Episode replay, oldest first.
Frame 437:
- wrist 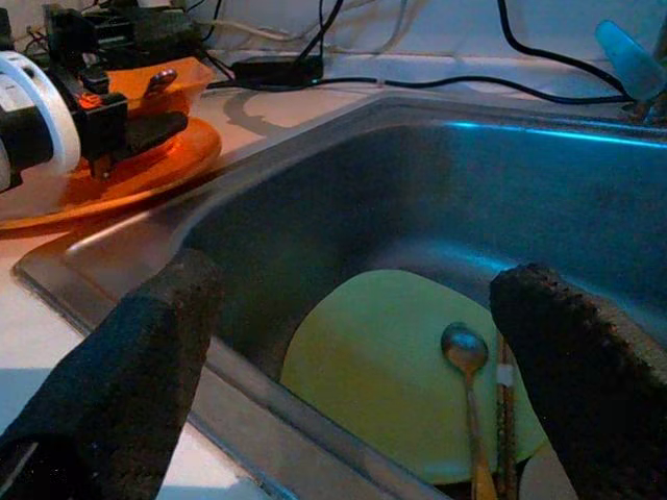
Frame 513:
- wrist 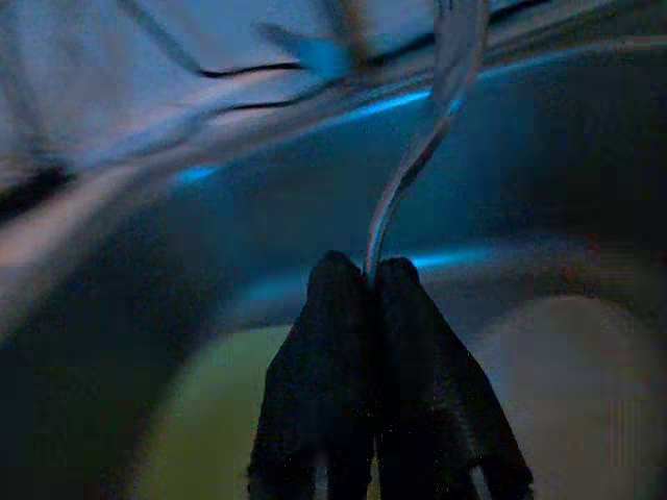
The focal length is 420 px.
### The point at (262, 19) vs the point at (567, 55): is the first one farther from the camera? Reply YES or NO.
YES

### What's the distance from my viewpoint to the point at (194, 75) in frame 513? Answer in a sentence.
Seen from the camera, the point at (194, 75) in frame 513 lies at a depth of 43.7 centimeters.

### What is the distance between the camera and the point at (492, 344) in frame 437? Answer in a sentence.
The scene depth at the point at (492, 344) in frame 437 is 39.5 centimeters.

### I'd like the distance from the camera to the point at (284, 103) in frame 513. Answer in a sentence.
The z-distance from the camera to the point at (284, 103) in frame 513 is 43.0 centimeters.

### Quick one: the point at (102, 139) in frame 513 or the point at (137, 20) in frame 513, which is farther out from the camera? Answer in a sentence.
Comparing the point at (137, 20) in frame 513 with the point at (102, 139) in frame 513, the object at greater depth is the point at (102, 139) in frame 513.

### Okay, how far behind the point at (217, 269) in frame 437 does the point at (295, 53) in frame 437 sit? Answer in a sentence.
How much farther the point at (295, 53) in frame 437 is than the point at (217, 269) in frame 437 from the camera: 53.2 centimeters.

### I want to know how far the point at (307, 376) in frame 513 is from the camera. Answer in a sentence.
The camera's distance to the point at (307, 376) in frame 513 comes out to 6.2 centimeters.

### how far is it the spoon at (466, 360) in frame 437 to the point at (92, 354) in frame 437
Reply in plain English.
Straight-line distance, the spoon at (466, 360) in frame 437 to the point at (92, 354) in frame 437: 36.8 centimeters.

